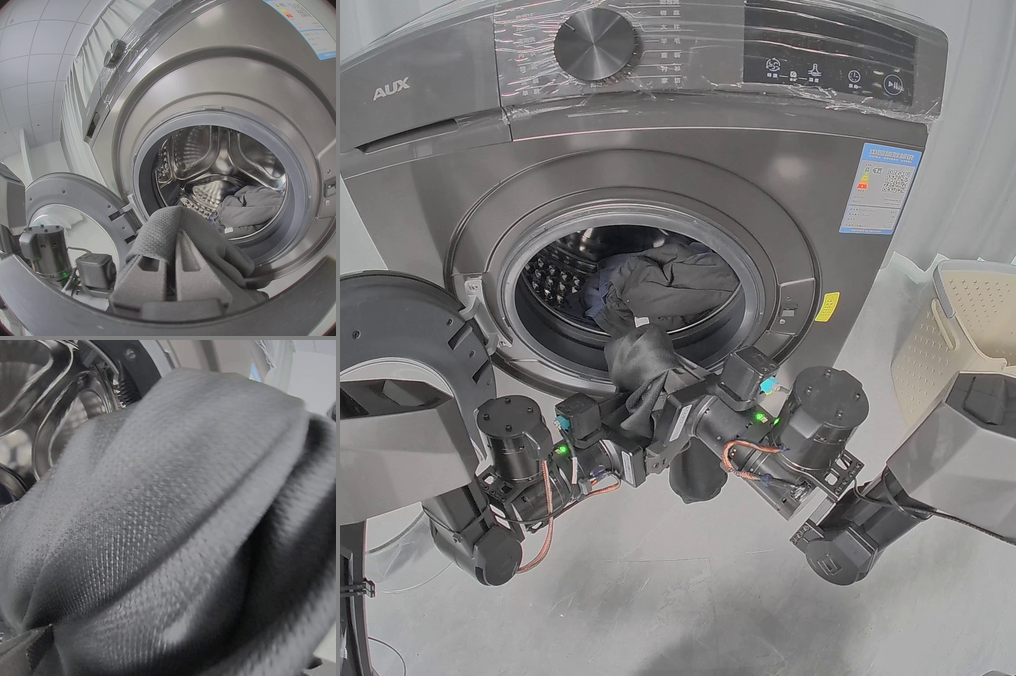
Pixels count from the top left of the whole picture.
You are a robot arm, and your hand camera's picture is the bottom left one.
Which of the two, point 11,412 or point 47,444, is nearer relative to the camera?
point 11,412

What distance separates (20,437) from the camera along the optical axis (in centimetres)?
27.9

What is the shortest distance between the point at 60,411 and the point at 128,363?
9.96 inches

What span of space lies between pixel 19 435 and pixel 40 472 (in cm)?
8.6

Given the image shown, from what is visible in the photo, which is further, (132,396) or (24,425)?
(24,425)

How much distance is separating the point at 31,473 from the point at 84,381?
0.775 feet

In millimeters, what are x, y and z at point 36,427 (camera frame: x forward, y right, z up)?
(295, -243, 165)

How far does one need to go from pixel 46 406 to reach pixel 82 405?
96mm

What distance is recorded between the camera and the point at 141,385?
17.7 centimetres

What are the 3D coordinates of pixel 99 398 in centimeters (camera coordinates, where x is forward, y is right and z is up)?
(41.1, -15.6, 27.5)

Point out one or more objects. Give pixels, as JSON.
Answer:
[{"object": "garment", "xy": [180, 560]}]

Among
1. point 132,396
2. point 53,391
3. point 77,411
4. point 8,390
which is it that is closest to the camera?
point 132,396

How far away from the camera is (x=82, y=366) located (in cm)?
33.6

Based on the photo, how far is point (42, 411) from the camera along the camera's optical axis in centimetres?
29.6

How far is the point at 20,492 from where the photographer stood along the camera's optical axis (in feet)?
1.023

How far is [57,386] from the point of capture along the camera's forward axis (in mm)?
311

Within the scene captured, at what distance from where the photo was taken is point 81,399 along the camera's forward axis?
1.222 ft

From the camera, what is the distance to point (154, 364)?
0.474 feet
